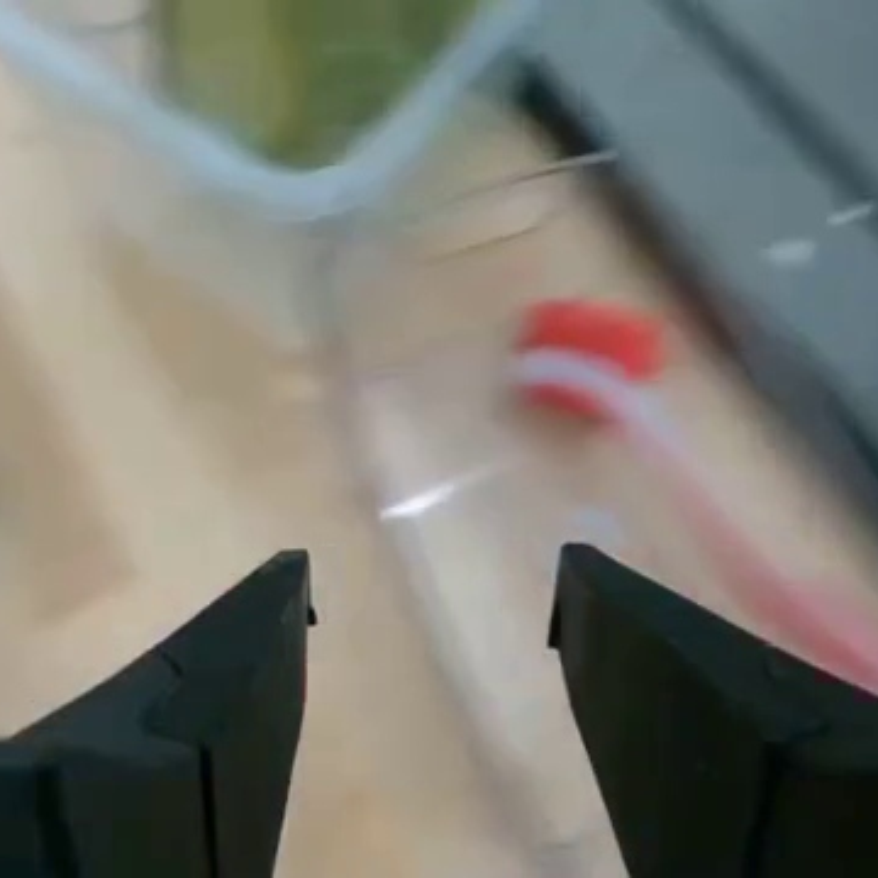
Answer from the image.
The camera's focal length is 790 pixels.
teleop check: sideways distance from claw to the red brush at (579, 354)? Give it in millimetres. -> 92mm right
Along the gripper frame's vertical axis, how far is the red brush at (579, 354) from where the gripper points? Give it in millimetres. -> 32mm down
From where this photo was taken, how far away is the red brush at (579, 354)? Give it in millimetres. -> roughly 355mm
